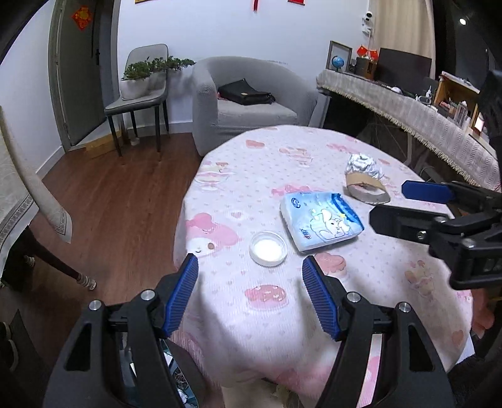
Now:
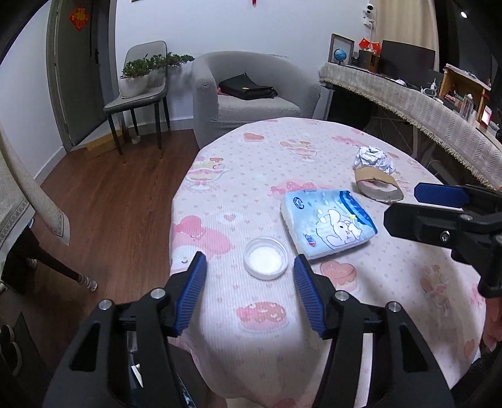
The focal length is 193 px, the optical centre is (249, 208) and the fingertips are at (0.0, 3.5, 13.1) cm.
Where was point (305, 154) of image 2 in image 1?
[301, 160]
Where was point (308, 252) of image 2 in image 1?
[304, 243]
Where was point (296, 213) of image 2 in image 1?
[294, 211]
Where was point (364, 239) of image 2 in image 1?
[352, 234]
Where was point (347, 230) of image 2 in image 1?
[337, 227]
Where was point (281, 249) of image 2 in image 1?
[281, 242]
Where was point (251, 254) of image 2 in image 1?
[256, 245]
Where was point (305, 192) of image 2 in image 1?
[301, 194]
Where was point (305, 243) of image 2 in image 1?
[301, 236]
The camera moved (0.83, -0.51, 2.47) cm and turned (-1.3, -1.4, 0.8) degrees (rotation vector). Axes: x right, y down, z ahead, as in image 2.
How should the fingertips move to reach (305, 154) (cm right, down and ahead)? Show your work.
Same point in image 1: (301, 160)
Lens distortion: small
Corrected for the turn = (301, 160) rotated by (1.3, 1.4, -0.8) degrees = (306, 154)
Parallax in x = 306 − 305 = 1 px, too small to triangulate
Depth by eye ≈ 24.3 cm
Right of the camera ≈ 7.4 cm
Down from the camera ≈ -7.2 cm
From the fingertips = (right, down, depth) − fingertips = (7.4, -7.2, 24.3) − (0.0, 3.5, 13.1) = (7.4, -10.7, 11.2) cm
If I closed now, would that point be between the fingertips? no
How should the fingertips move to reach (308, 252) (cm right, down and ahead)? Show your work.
Same point in image 1: (304, 243)
Lens distortion: small
Corrected for the turn = (304, 243) rotated by (1.3, 1.4, -0.8) degrees = (309, 238)
Parallax in y = 238 − 252 = -14 px
Pixels from centre = 238 − 208 = 30 px
Depth = (focal length × move down − pixels from centre × move ahead) ÷ parallax = (193 × (-0.51) − 30 × 2.47) ÷ (-14) = (-98.43 − 74.1) ÷ (-14) = -172.53 ÷ (-14) = 12.3 cm
Right of the camera ≈ 4.0 cm
Down from the camera ≈ 3.0 cm
From the fingertips = (right, down, depth) − fingertips = (4.0, 3.0, 12.3) − (0.0, 3.5, 13.1) = (4.0, -0.5, -0.8) cm
If I closed now, would that point be between the fingertips? maybe
